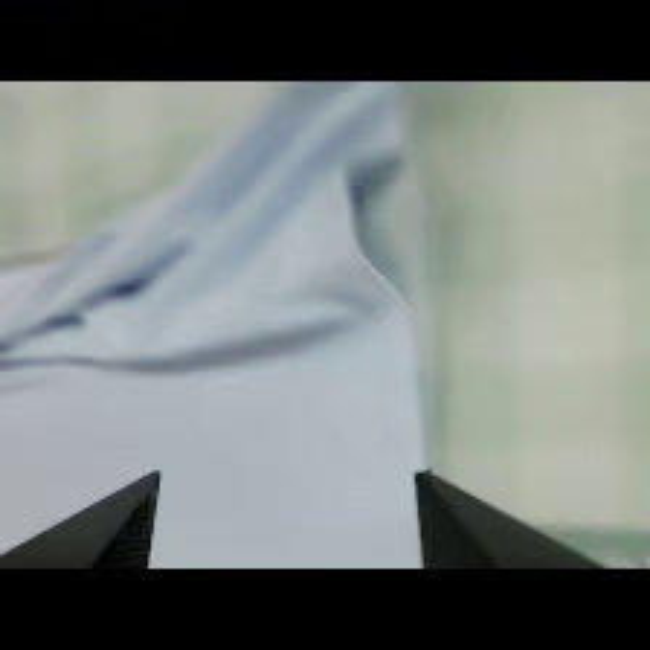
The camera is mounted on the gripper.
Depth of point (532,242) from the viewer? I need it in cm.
28.1 cm
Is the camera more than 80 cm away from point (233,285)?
no
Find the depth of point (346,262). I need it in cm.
33.0 cm
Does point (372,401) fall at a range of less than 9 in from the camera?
no
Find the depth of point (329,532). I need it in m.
0.364 m
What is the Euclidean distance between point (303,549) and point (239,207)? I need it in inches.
7.6 in
